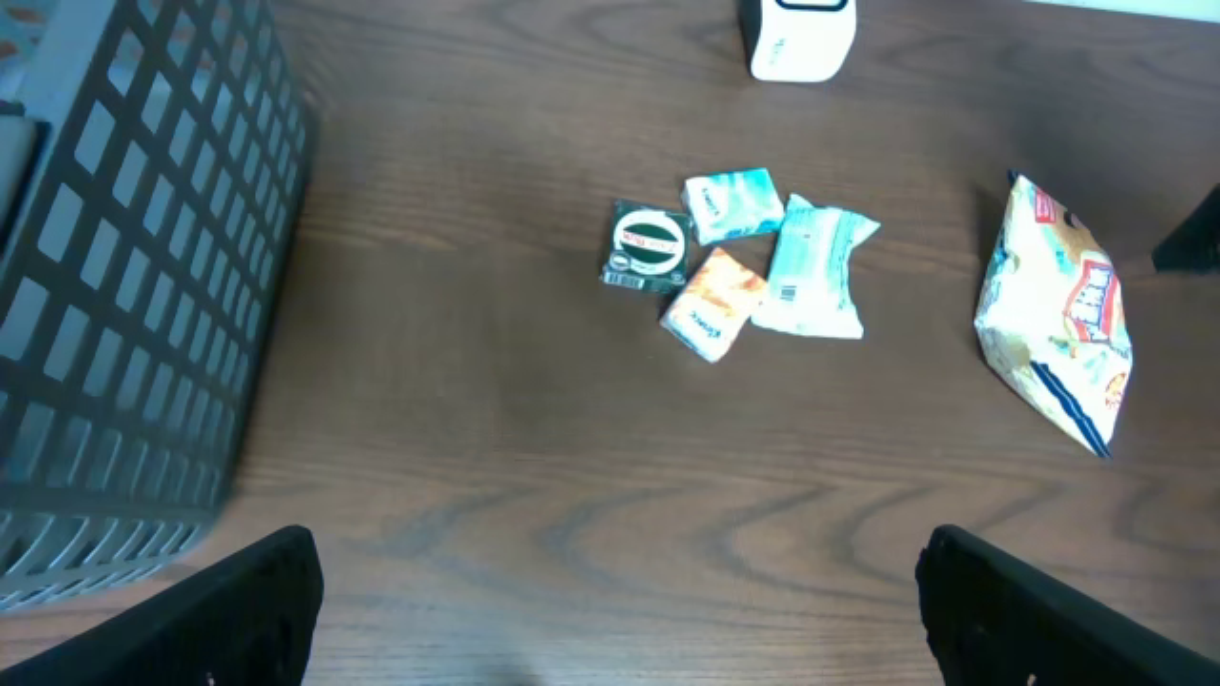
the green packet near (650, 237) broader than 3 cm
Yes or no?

Yes

